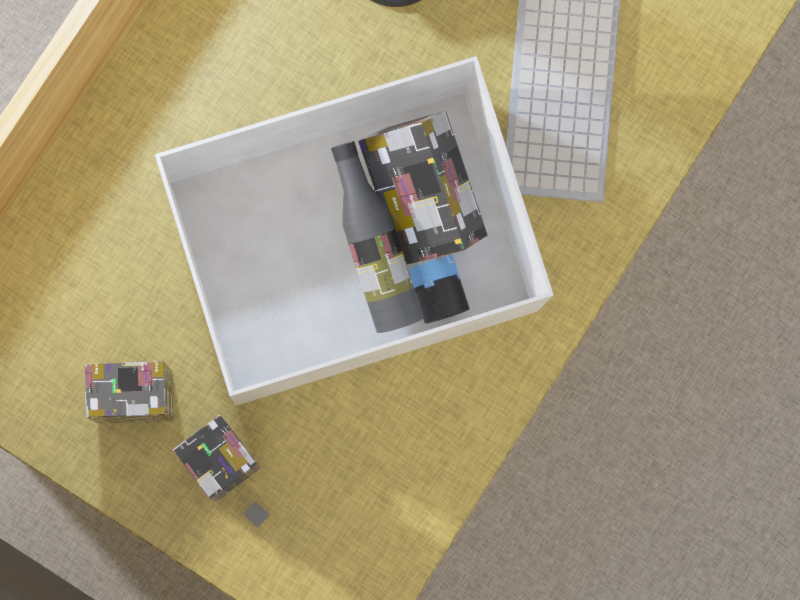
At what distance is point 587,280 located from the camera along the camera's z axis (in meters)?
3.113

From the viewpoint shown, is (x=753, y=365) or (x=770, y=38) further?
(x=753, y=365)

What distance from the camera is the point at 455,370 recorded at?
3097 millimetres

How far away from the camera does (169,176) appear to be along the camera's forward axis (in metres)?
3.052

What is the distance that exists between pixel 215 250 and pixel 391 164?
28.4 centimetres

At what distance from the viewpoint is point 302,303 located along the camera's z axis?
3095mm

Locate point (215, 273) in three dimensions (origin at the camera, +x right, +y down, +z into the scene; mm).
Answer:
(-234, -34, 3095)

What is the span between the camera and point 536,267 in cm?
293.2

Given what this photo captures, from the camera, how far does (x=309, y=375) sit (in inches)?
115.95

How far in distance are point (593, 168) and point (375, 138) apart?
0.318m

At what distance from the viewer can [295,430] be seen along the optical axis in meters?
3.083

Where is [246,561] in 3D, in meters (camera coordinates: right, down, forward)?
(-0.193, 0.328, 3.065)

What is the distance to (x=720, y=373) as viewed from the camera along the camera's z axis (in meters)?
4.029

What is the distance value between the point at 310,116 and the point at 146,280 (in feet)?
1.079

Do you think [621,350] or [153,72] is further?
[621,350]

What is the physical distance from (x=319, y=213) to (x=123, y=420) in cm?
36.4
